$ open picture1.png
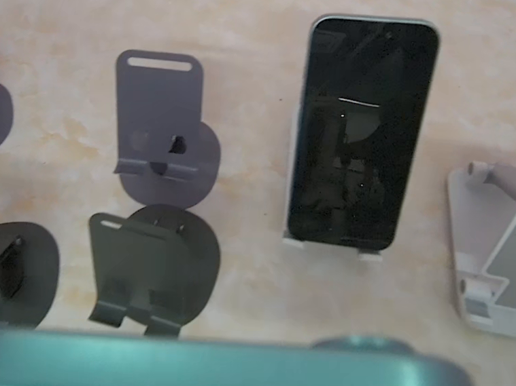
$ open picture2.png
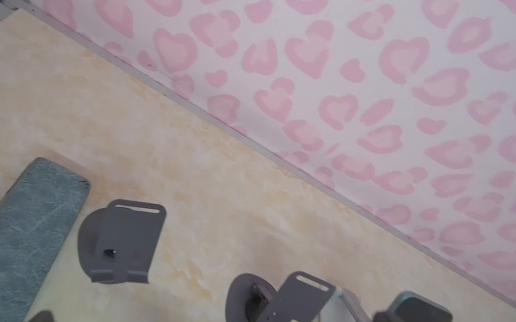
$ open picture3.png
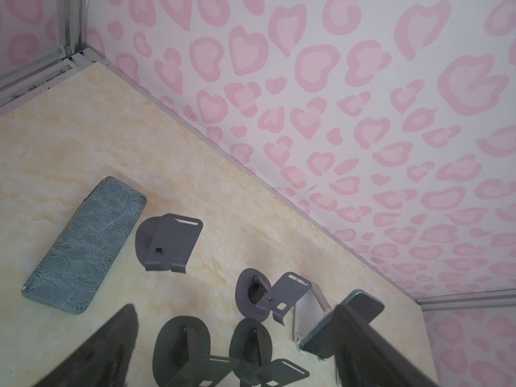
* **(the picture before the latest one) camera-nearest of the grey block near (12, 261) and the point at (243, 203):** the grey block near (12, 261)
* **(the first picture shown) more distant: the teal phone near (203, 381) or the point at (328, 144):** the point at (328, 144)
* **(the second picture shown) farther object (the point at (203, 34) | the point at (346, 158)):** the point at (346, 158)
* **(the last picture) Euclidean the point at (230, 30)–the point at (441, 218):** 594 millimetres
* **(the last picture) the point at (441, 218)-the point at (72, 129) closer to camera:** the point at (72, 129)
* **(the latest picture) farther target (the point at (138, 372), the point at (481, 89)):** the point at (481, 89)
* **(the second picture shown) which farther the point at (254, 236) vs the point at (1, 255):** the point at (254, 236)
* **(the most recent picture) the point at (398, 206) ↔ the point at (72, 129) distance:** 682 millimetres
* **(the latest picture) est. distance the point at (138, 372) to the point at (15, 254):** 198 millimetres
